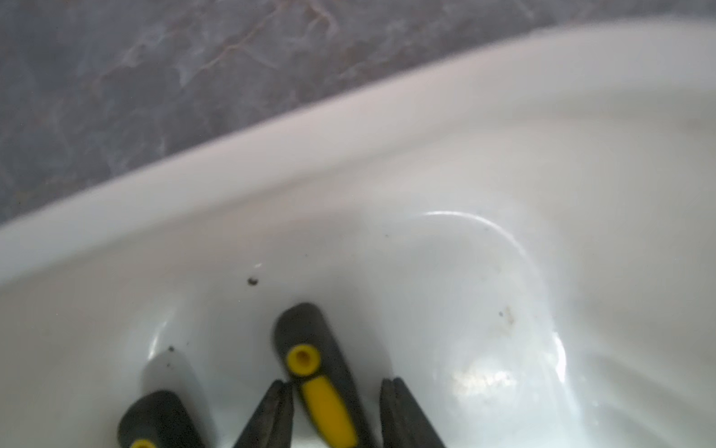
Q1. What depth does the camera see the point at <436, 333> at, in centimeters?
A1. Approximately 9.5 cm.

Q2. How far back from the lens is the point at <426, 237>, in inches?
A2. About 3.6 in.

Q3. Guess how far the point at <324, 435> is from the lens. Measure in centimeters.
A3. Maybe 8.8 cm.

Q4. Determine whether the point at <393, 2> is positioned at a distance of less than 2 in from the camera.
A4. No

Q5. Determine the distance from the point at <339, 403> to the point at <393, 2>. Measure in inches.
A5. My estimate is 4.3 in.

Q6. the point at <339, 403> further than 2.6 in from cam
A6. Yes

